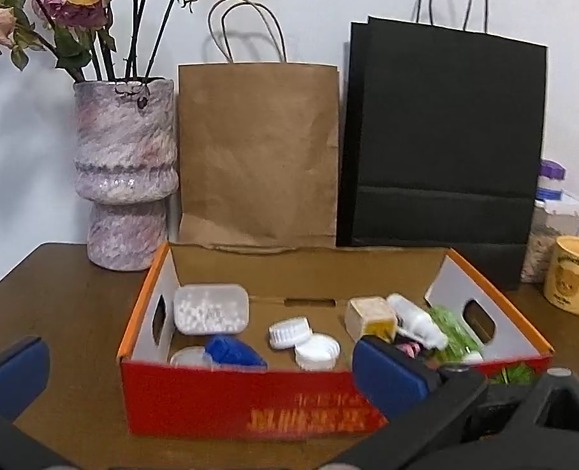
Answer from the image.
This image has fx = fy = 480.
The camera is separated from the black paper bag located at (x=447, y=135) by 54.9 cm.
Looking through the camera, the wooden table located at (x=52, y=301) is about 48.5 cm away.
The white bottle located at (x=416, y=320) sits 45.8 cm from the camera.
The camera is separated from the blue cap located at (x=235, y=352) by 37.1 cm.
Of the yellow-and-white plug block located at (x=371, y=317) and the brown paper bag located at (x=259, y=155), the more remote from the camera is the brown paper bag.
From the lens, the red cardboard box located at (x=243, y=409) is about 30.9 cm away.
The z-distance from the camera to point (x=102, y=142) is 50.9 cm.
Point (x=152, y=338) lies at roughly 36.1 cm from the camera.
